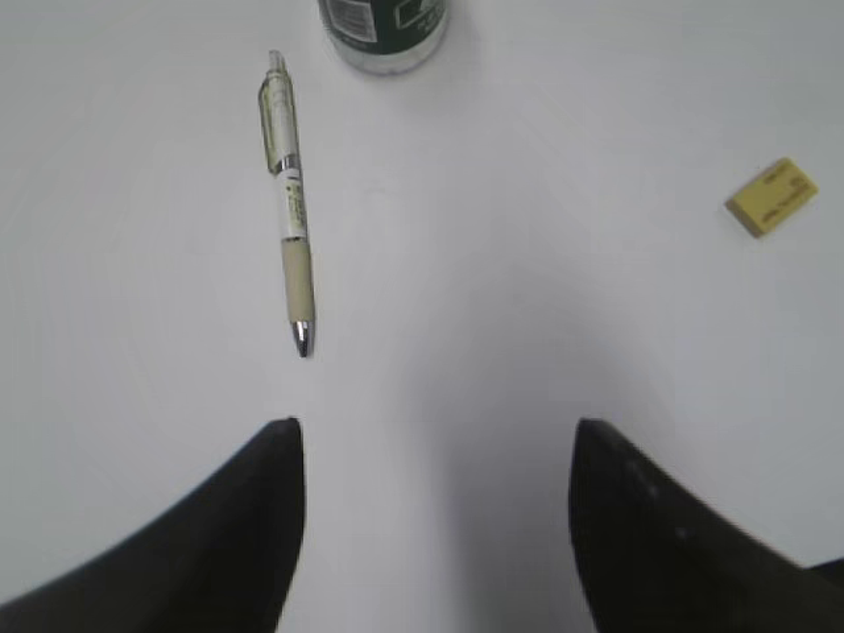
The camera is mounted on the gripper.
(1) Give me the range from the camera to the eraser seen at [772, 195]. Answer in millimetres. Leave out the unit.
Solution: 293
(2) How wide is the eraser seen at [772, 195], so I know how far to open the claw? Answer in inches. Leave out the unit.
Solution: 0.9
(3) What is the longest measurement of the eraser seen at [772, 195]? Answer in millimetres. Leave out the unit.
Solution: 34
